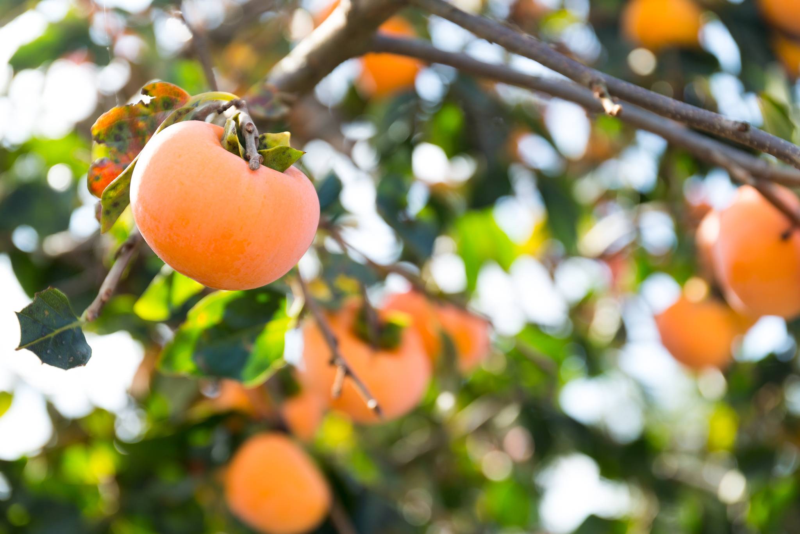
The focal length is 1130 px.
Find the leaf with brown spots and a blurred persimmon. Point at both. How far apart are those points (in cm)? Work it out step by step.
Leaf with brown spots: at (122, 181), depth: about 42.0 cm
Blurred persimmon: at (369, 364), depth: about 64.3 cm
Difference in the image plane: about 12.3 cm
Depth difference = 64.3 - 42.0 = 22.3 cm
Straight-line distance = sqrt(difference in the image plane^2 + depth difference^2) = sqrt(12.3^2 + 22.3^2) = 25.5 cm
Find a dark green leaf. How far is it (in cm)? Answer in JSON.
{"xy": [231, 337], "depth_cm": 55.6}
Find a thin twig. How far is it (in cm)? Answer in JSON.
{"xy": [336, 352], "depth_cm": 50.2}
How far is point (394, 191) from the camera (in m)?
0.688
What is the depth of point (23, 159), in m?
0.840
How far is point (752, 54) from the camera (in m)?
0.779
